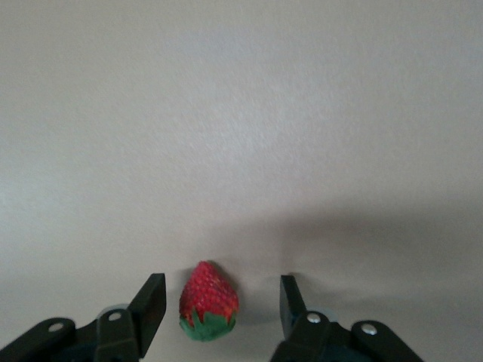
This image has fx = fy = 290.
Width-wise, the strawberry located at x=208, y=301 comes in at 3.0 centimetres.
